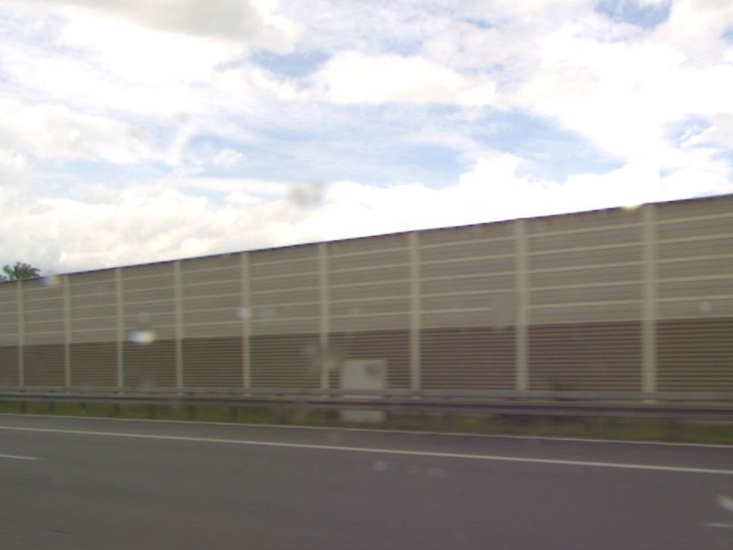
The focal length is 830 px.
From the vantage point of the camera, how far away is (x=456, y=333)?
83.5ft

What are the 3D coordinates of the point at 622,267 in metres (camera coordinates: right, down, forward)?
(7.00, -0.25, 22.01)

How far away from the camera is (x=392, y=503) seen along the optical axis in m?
9.23

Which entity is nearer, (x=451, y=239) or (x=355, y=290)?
(x=451, y=239)

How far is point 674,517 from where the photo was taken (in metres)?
7.80

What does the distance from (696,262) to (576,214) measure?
3.76 metres

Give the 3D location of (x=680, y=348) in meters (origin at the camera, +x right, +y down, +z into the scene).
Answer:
(8.17, 1.78, 20.57)

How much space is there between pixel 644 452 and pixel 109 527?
9.29 metres

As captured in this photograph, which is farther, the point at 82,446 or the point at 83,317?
the point at 83,317

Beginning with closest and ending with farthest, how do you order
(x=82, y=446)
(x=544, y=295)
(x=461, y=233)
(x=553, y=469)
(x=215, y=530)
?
(x=215, y=530)
(x=553, y=469)
(x=82, y=446)
(x=544, y=295)
(x=461, y=233)

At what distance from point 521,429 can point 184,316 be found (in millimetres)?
17628

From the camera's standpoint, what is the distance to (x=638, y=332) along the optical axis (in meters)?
21.4

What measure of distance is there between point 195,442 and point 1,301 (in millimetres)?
30135

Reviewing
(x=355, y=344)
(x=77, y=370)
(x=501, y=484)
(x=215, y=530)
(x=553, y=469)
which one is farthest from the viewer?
(x=77, y=370)

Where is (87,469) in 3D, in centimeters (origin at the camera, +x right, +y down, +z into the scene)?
(-424, 292, 1347)

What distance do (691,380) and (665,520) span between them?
13.7m

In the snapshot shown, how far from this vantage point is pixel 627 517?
7994 millimetres

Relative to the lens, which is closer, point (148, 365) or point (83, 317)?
point (148, 365)

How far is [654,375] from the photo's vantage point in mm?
21061

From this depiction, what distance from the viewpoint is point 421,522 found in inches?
315

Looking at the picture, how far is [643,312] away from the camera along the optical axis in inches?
847

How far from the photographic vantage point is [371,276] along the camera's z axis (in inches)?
1108

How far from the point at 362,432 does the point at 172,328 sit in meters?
17.1
